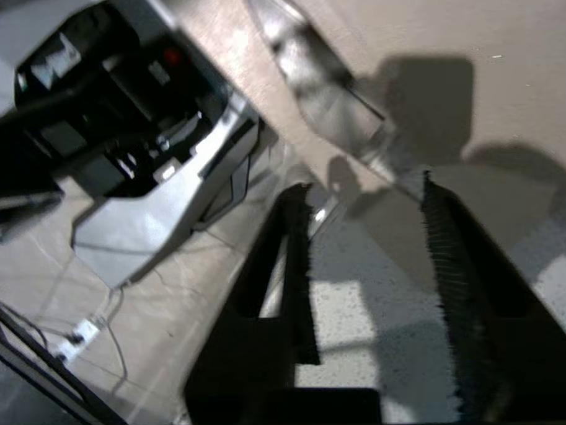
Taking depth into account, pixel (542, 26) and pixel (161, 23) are 74.4 cm apart.
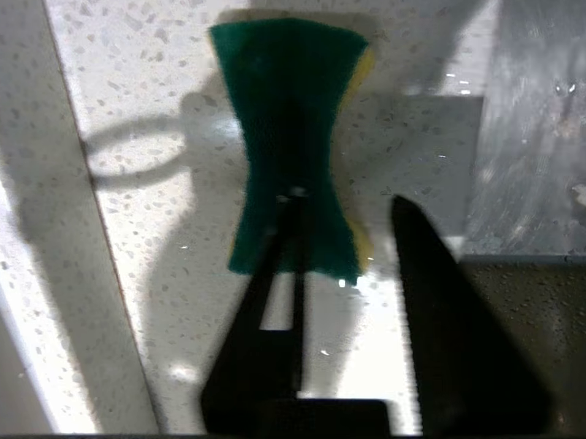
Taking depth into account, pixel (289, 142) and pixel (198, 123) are 4.5 cm apart.
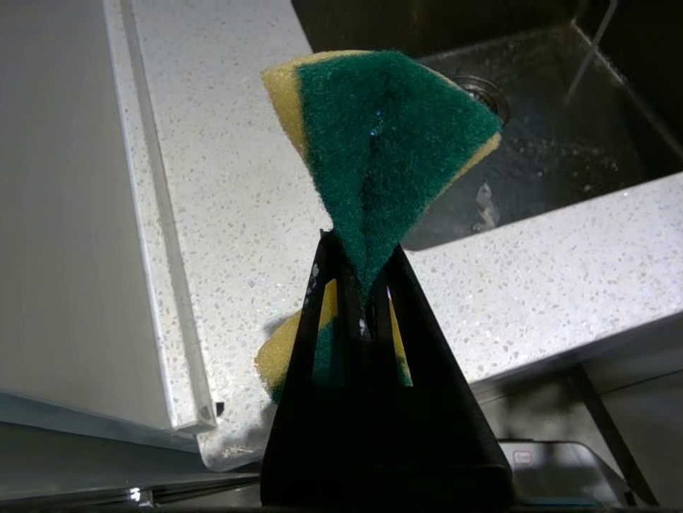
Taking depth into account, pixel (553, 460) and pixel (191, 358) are 76.9 cm apart.
